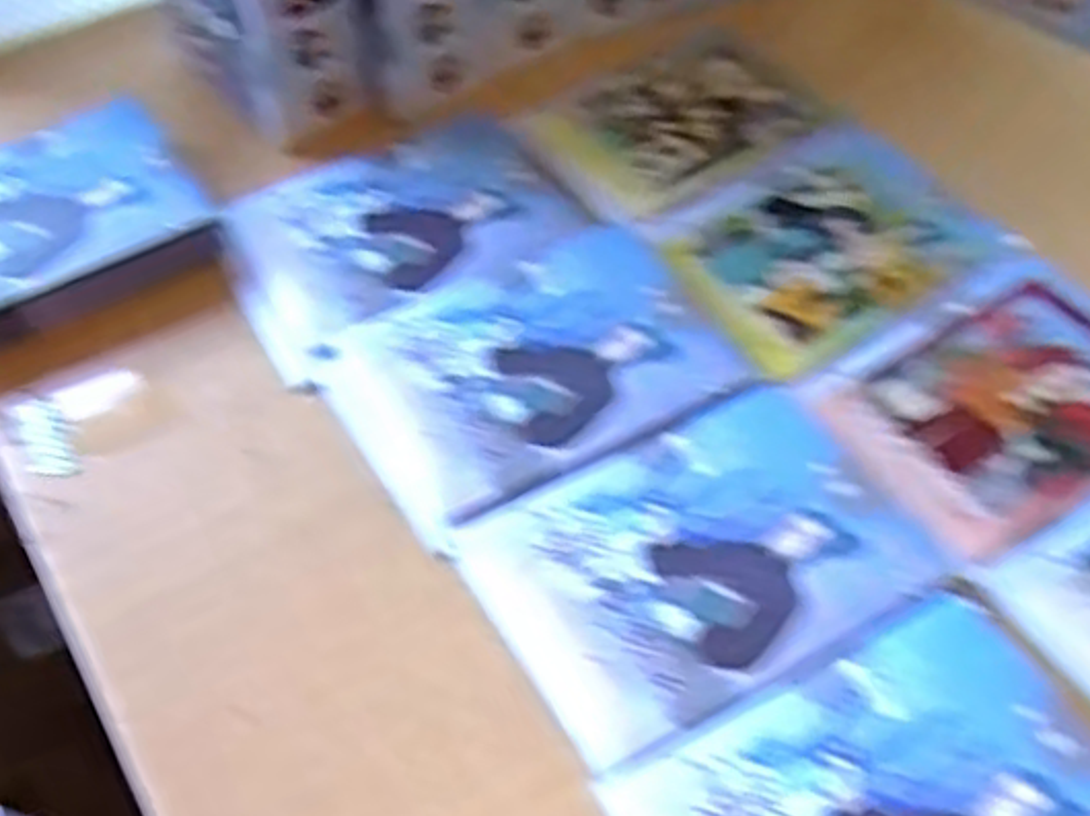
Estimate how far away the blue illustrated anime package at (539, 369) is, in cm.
49.6
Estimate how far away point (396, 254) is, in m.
0.553
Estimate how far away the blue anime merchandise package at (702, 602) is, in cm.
43.1
